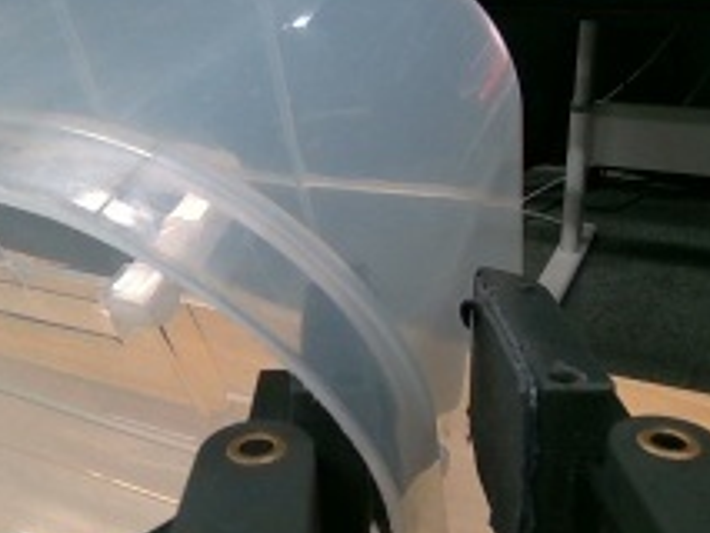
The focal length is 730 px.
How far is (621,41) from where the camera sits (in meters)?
1.72

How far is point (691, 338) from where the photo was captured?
4.872 ft

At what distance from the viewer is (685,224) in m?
1.86

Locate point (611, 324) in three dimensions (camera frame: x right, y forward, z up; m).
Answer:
(0.551, 1.546, -0.125)

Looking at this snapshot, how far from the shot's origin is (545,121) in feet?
6.67

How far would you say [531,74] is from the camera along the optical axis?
1967mm

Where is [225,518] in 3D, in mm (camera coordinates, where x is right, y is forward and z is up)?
(-11, 60, -21)

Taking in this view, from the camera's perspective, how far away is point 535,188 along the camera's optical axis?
2.06 meters

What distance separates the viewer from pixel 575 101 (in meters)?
1.58

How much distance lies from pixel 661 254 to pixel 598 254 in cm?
14.9

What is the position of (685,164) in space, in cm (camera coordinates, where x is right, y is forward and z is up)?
(73.2, 159.7, 22.5)

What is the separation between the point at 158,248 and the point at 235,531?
0.03 m

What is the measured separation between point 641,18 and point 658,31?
814 mm

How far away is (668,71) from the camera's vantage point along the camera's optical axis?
1712 millimetres

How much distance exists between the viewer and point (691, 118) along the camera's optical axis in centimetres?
153.7
